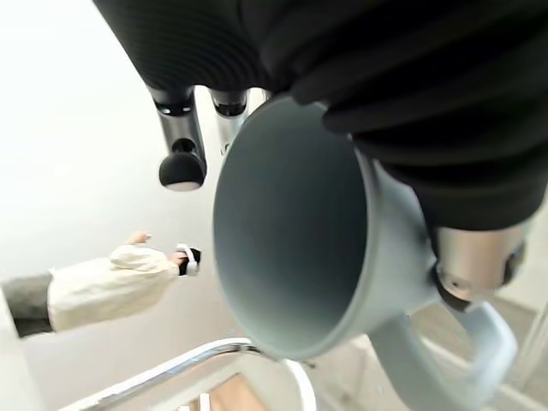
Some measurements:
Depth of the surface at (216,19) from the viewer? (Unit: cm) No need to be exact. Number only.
6
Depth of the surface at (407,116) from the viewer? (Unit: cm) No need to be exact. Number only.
5
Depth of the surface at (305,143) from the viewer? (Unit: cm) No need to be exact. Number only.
12
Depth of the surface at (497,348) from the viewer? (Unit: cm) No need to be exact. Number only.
10
